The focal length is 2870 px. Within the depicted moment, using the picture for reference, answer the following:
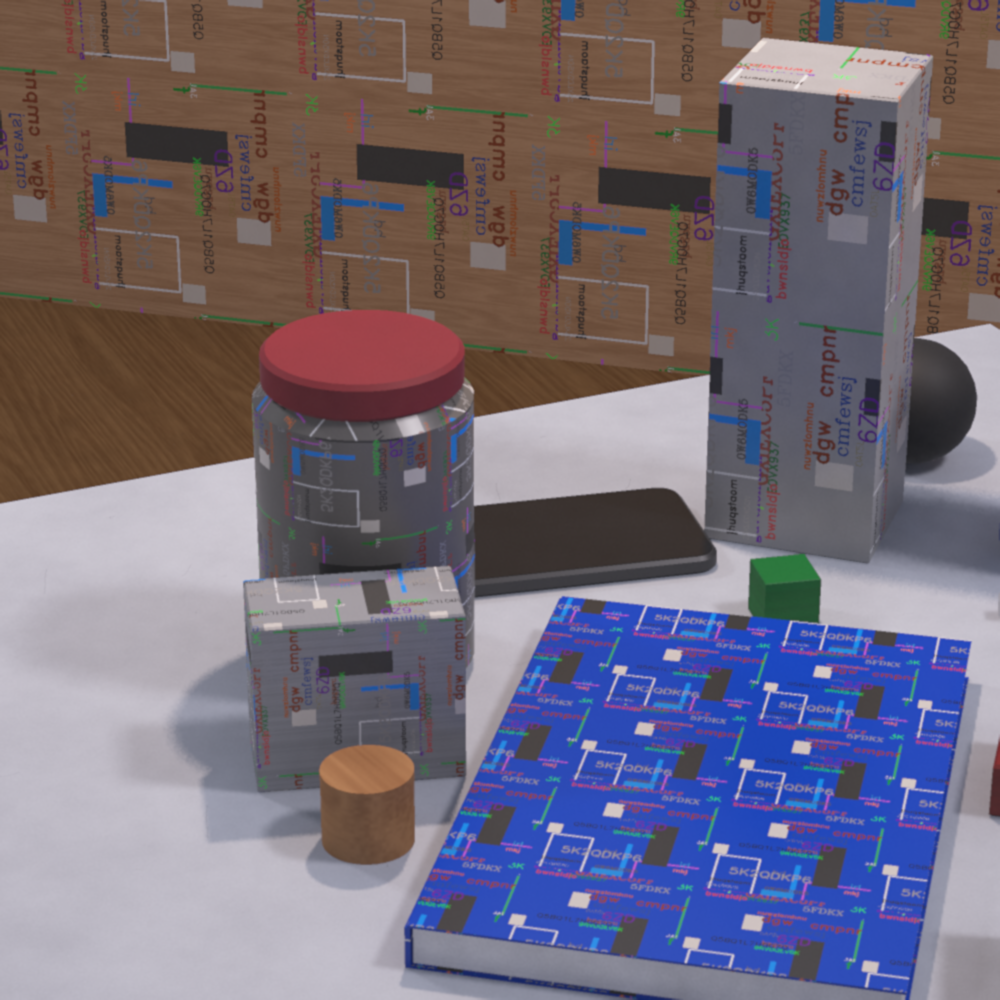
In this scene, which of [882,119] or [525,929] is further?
[882,119]

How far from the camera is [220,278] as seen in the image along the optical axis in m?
3.917

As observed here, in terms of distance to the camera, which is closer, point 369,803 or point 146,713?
point 369,803

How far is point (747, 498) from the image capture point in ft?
4.002

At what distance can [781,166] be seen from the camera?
1153 mm

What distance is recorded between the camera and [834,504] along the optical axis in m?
1.207

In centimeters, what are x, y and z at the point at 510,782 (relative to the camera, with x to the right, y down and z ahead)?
(0.4, 10.0, 102.1)

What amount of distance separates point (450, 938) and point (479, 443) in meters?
0.419

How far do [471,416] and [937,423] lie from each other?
0.918 ft

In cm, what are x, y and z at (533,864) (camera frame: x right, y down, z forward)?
(1.1, 12.3, 97.3)

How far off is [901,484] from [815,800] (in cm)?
27.9

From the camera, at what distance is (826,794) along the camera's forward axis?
1014 mm

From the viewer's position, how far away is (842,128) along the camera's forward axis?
3.732 ft

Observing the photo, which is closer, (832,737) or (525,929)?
(525,929)

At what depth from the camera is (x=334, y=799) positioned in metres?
0.997

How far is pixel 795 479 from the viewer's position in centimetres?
120.8

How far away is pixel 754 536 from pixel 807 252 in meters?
0.132
